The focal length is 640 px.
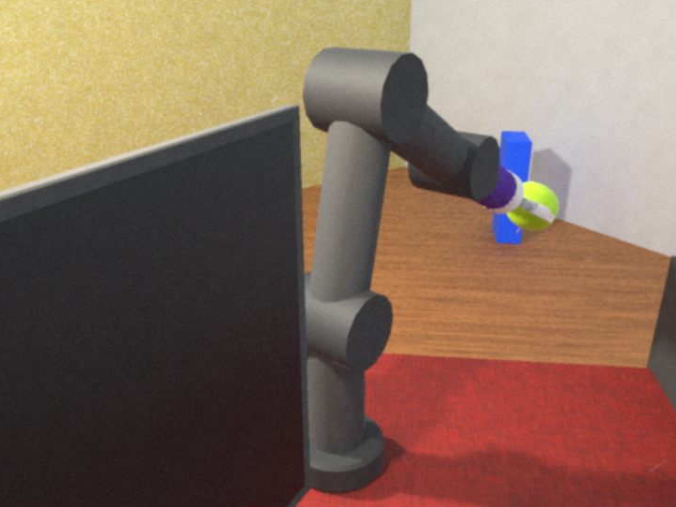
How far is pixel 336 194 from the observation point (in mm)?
595

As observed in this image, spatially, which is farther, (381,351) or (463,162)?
(463,162)

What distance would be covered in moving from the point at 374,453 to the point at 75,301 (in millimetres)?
476

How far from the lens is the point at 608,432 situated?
0.77 m

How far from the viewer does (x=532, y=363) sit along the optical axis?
0.90 m

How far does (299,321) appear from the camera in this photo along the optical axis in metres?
0.45

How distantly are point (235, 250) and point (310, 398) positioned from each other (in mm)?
338

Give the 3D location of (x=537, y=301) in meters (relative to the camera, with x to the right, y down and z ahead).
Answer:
(0.861, 0.208, 2.788)

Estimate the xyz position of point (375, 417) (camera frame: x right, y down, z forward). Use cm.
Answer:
(4.6, 20.2, 79.2)

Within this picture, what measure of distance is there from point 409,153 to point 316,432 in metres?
0.31

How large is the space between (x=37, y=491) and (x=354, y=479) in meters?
0.44

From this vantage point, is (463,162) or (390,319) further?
(463,162)

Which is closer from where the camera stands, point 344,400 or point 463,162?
point 344,400

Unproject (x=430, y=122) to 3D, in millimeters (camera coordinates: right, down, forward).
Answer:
(95, -134, 659)

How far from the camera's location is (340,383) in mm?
646

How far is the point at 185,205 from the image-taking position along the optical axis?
325 mm

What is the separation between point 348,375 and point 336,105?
0.26 m

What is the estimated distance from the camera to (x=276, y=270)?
0.41 metres

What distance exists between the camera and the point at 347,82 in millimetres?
563

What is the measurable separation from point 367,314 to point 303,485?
0.17 metres

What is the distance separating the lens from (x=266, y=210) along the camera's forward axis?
0.39 meters
